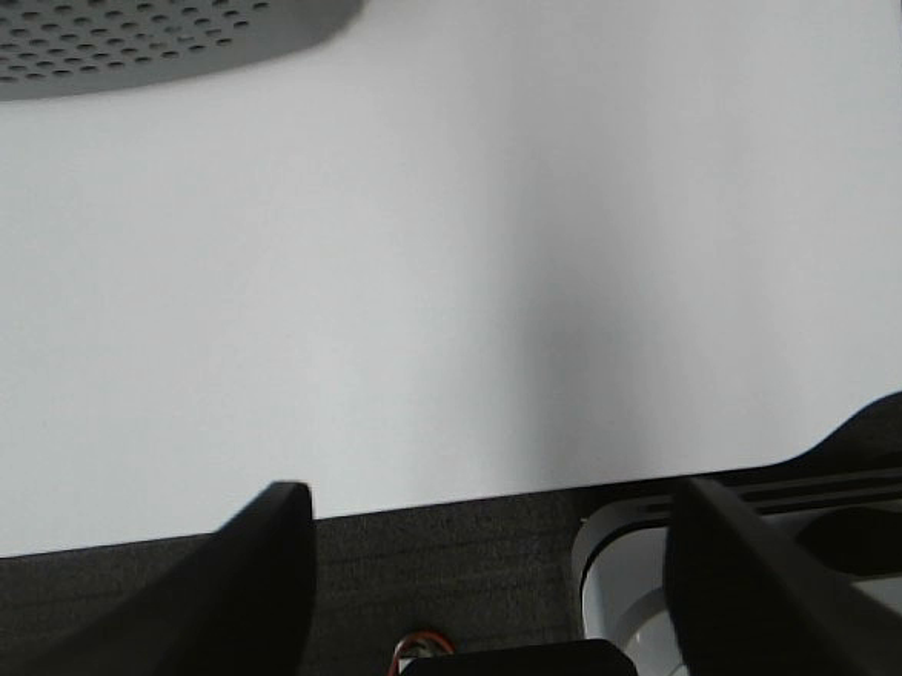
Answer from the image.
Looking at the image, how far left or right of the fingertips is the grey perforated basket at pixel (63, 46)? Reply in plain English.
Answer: For the fingers to line up with the grey perforated basket at pixel (63, 46), the hand should shift 5.5 in left.
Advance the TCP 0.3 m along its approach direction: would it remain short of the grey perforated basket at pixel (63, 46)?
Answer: no
